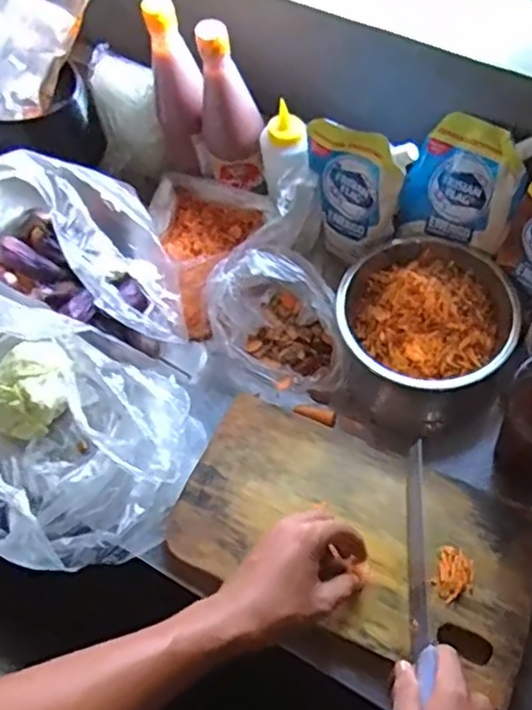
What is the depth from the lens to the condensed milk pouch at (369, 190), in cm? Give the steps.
Opposite edges: (350, 128), (350, 263)
Physical size across the view ≈ 14.9 cm
Size in pixels = 263 - 128 = 135 px
Focal length ≈ 640 px
Depth = focal length * physical size / size in pixels = 640 * 14.9 / 135 = 70.6 cm
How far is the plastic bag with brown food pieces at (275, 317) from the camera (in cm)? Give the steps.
Opposite edges: (275, 249), (276, 404)
Physical size across the view ≈ 16.6 cm
Size in pixels = sqrt((276 - 275)^2 + (404 - 249)^2) = 155 px
Depth = focal length * physical size / size in pixels = 640 * 16.6 / 155 = 68.5 cm
